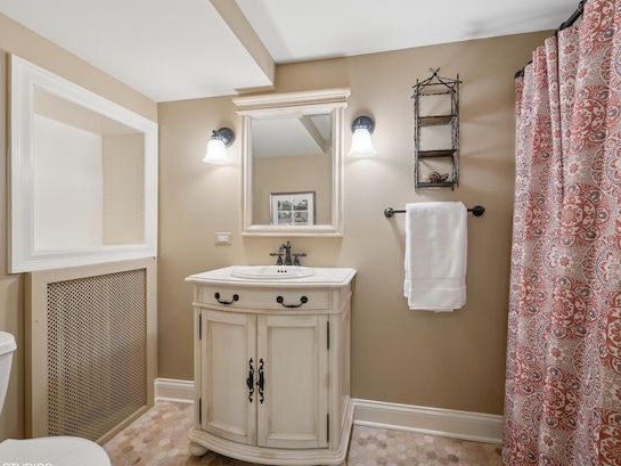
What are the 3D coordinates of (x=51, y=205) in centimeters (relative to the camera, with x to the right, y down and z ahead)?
(-140, -15, 160)

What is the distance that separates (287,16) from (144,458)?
238 cm

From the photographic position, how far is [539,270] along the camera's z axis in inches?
47.6

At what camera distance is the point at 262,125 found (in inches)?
73.1

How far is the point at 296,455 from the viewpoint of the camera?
4.30 feet

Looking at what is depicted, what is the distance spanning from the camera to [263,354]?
1334 millimetres

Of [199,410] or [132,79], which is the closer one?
[199,410]

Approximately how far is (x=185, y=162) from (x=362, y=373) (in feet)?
5.97

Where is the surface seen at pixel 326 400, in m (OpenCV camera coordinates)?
(0.08, 0.79, 1.31)

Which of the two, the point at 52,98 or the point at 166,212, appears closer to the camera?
the point at 52,98

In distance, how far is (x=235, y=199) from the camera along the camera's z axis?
1903 millimetres

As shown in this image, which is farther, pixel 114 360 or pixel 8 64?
pixel 114 360

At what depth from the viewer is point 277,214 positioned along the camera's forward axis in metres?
1.84

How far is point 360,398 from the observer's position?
170 centimetres

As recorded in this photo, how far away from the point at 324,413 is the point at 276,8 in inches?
76.9

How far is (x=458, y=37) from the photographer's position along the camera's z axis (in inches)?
60.1

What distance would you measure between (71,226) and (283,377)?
1492mm

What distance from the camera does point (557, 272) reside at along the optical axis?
1.00 metres

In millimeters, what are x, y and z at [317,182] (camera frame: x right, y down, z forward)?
(49, -315, 1762)

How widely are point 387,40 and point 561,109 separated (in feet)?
3.14

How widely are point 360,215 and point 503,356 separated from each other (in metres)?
1.12
